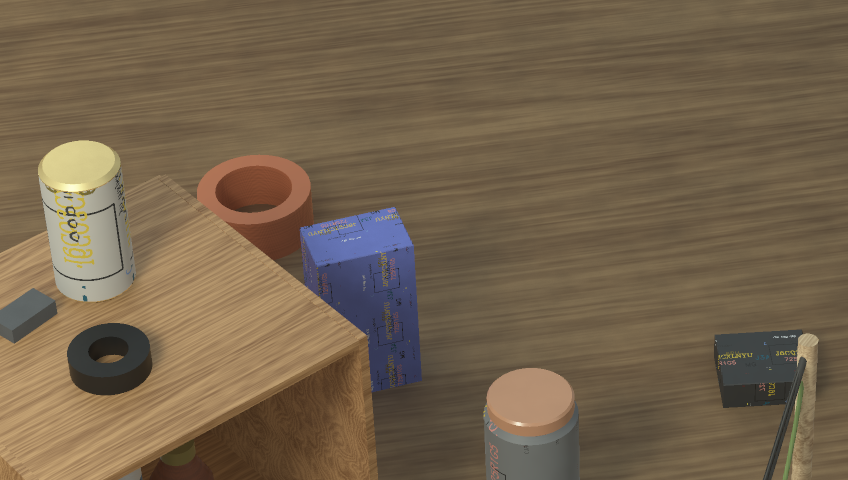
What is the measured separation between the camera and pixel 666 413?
2.627m

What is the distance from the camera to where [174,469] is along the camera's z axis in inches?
94.46

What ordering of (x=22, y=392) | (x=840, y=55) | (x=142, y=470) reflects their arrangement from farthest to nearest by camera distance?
(x=840, y=55) → (x=142, y=470) → (x=22, y=392)

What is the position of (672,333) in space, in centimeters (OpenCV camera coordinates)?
(23.3, 8.8, 271.4)

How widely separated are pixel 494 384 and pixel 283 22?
0.822 meters

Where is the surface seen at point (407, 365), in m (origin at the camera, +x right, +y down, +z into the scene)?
(-0.015, 0.116, 2.659)

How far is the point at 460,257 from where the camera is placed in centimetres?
281.7

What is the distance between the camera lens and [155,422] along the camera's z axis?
7.334 ft

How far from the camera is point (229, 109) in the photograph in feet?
9.931

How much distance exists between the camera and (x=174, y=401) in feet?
7.393

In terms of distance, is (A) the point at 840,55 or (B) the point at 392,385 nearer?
(B) the point at 392,385

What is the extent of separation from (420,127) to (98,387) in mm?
805

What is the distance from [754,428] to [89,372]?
66.3 centimetres

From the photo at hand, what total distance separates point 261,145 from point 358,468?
2.130ft

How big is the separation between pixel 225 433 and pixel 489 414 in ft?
0.956

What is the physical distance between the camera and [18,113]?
3.039 m

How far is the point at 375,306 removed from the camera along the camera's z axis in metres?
2.605

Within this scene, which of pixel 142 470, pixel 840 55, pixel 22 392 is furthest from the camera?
pixel 840 55

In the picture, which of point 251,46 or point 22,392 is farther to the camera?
point 251,46

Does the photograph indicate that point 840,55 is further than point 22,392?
Yes

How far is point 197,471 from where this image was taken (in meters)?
2.408

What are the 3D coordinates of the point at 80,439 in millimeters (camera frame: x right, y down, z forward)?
(-264, 154, 2224)

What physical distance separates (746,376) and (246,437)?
45.6 cm
